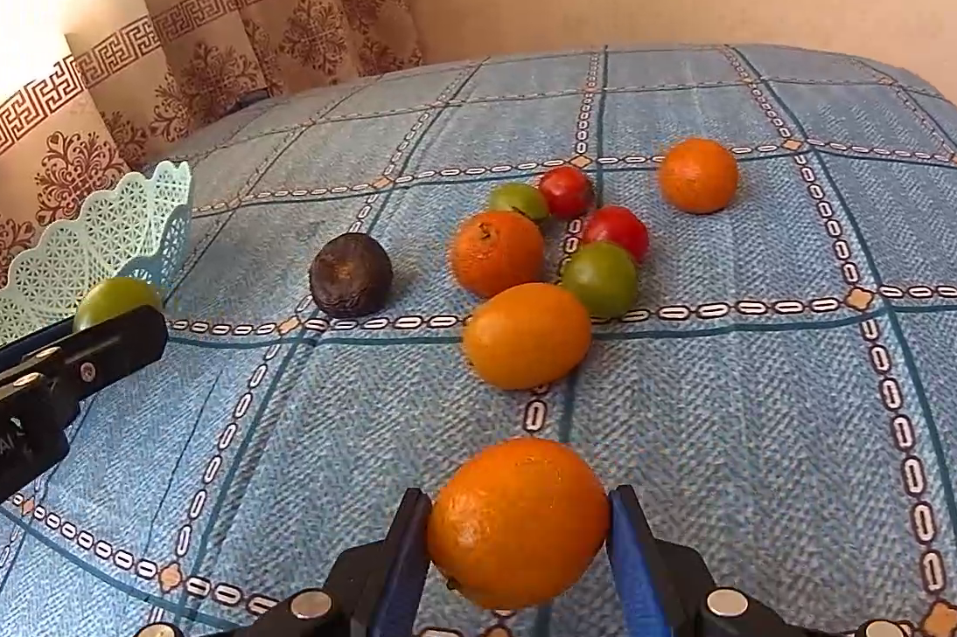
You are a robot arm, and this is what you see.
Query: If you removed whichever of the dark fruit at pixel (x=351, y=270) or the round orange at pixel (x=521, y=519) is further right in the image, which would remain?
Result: the dark fruit
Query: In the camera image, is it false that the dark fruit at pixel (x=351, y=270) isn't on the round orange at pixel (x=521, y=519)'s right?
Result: no
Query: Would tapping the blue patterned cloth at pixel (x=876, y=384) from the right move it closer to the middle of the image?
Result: yes
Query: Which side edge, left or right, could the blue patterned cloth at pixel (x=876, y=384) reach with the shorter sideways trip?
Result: right
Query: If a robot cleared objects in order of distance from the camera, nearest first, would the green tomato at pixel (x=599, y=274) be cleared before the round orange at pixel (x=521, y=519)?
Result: no
